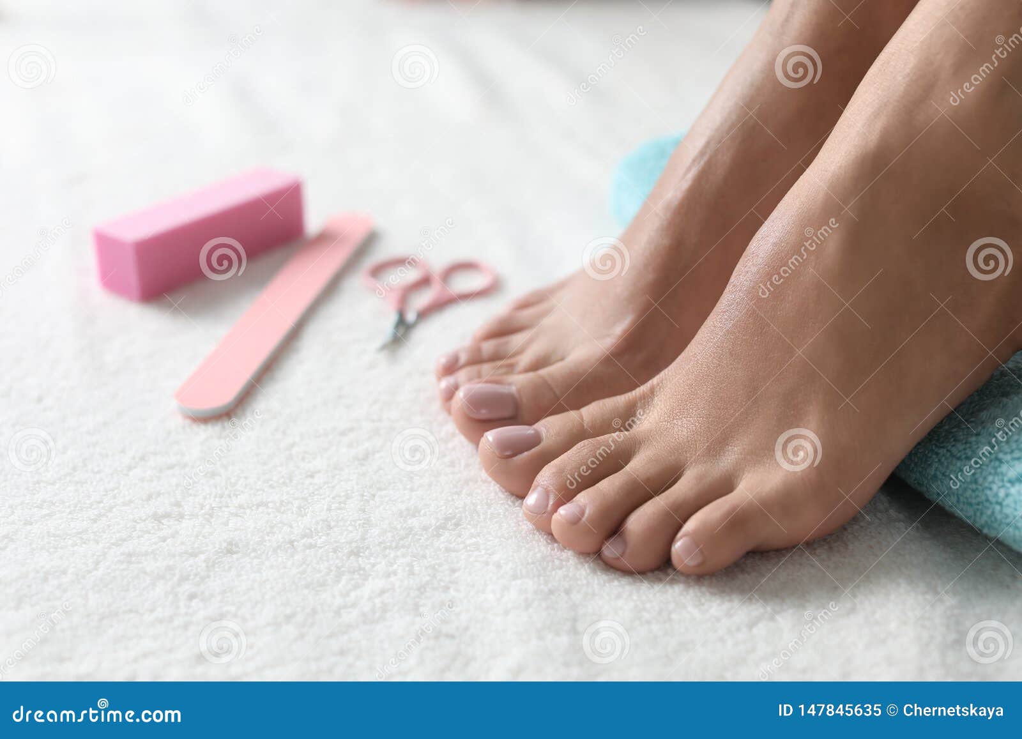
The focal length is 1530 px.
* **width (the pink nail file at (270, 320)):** 1.8 cm
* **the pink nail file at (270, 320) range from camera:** 57.6 cm
